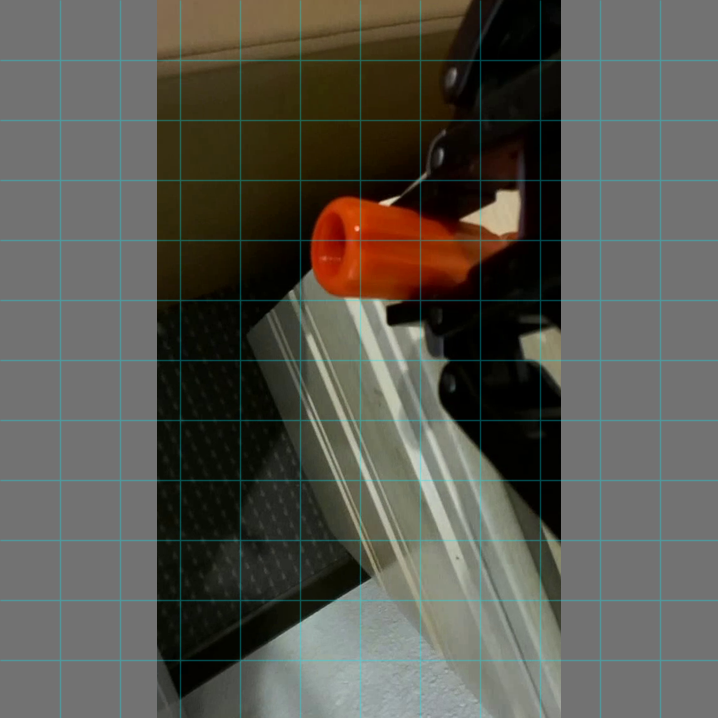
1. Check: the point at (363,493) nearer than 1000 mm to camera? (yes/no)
Yes
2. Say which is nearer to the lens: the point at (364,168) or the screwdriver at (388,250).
The screwdriver at (388,250) is closest.
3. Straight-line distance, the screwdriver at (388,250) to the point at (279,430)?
Roughly 838 mm in a straight line.
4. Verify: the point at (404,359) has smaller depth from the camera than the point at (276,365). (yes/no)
Yes
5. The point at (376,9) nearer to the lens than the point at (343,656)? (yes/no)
Yes
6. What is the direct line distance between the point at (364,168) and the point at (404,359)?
I get 270 mm.
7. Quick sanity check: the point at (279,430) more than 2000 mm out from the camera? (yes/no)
No
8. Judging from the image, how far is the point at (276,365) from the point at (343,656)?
Somewhere around 448 mm.
